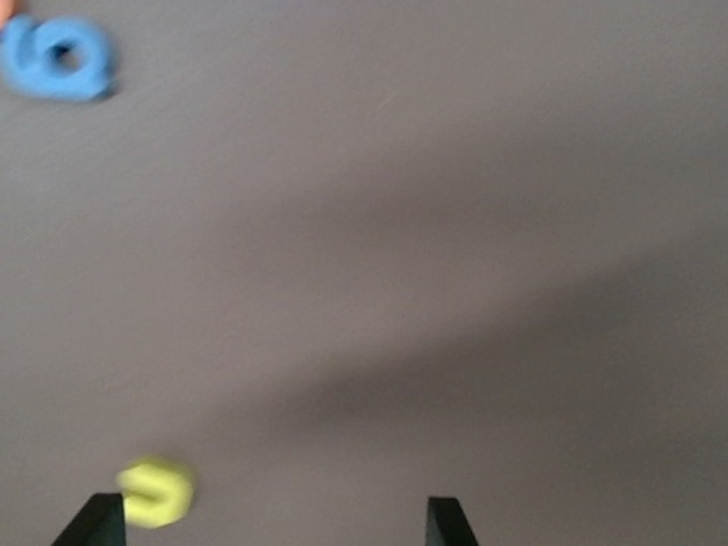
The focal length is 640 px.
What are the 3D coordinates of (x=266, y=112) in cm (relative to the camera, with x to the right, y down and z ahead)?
(-3.4, -5.5, 21.7)

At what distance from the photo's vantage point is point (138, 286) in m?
0.23

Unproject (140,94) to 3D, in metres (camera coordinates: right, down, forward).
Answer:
(-0.076, -0.061, 0.212)

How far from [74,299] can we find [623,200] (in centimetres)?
20.2

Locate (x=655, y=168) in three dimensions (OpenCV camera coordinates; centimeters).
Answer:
(10.3, -3.7, 23.2)

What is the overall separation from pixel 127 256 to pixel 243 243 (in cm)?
4.2

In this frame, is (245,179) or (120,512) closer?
(120,512)

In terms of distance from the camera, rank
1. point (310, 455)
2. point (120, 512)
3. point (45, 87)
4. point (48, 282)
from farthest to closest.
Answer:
point (310, 455)
point (48, 282)
point (45, 87)
point (120, 512)

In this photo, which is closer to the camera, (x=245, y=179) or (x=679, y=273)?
(x=245, y=179)

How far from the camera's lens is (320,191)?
22.4 centimetres

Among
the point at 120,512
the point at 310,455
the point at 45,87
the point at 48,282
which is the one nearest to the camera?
the point at 120,512

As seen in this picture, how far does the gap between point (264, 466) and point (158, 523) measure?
0.05 m

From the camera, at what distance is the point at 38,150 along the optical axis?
0.21 metres

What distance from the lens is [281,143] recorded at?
0.22m

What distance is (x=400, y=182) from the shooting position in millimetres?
226

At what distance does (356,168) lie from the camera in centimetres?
22.3

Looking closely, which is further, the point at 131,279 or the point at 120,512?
the point at 131,279

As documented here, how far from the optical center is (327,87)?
0.22 meters

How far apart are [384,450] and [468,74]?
0.14 metres

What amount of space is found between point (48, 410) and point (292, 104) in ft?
0.48

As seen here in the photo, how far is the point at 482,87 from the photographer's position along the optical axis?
0.22 metres

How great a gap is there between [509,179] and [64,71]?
0.512 ft

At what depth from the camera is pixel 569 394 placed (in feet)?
0.81
